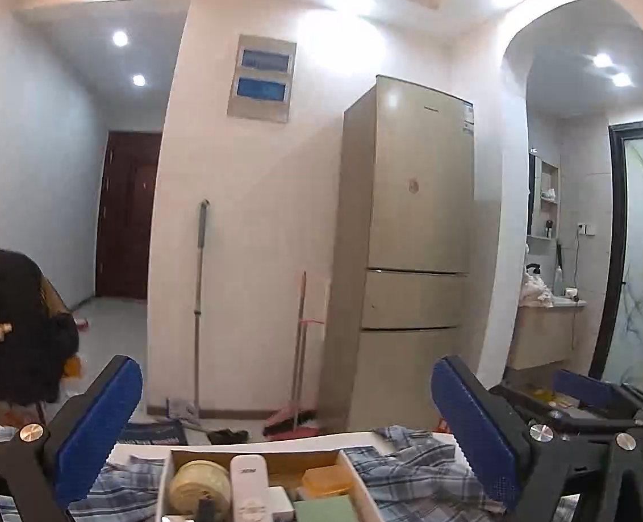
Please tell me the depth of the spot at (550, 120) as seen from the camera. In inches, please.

The spot at (550, 120) sits about 91.7 inches away.

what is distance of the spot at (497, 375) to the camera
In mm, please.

The depth is 1757 millimeters.

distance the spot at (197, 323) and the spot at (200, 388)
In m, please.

They're about 0.372 meters apart.

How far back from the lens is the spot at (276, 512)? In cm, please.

About 31.1 centimeters.

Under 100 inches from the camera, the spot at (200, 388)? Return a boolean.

true

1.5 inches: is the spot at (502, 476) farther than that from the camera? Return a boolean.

true

